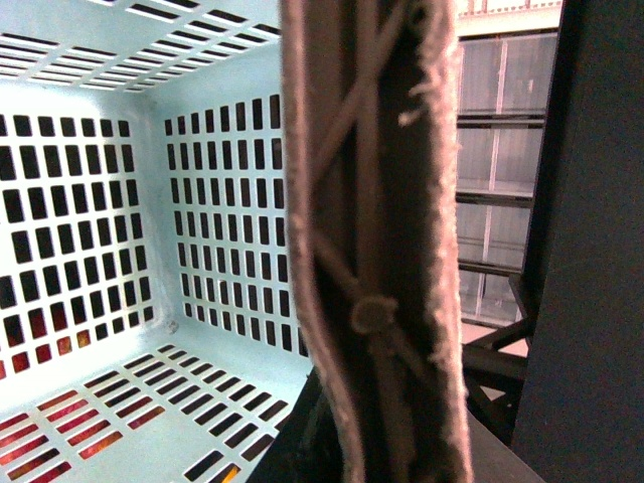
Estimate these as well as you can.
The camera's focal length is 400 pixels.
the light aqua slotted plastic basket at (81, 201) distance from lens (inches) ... 11.0
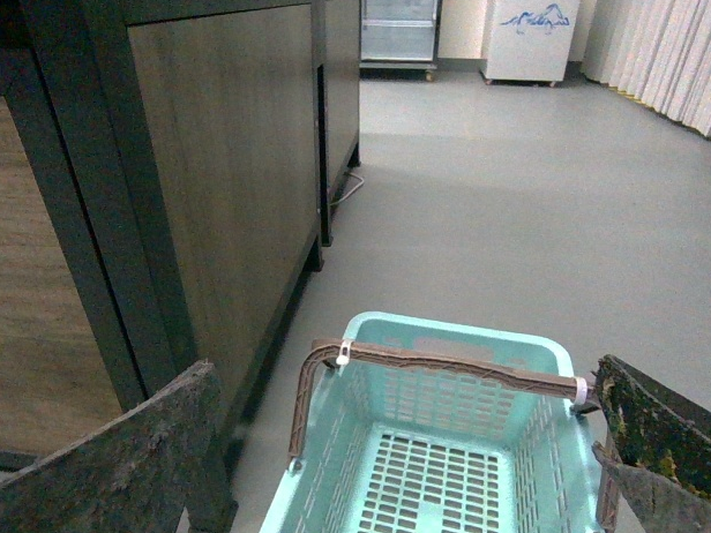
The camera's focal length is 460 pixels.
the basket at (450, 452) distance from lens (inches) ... 26.1
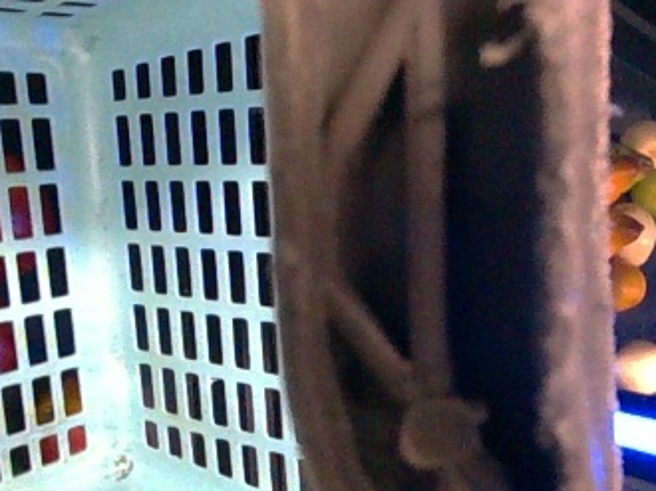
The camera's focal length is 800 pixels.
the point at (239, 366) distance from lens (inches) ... 12.1
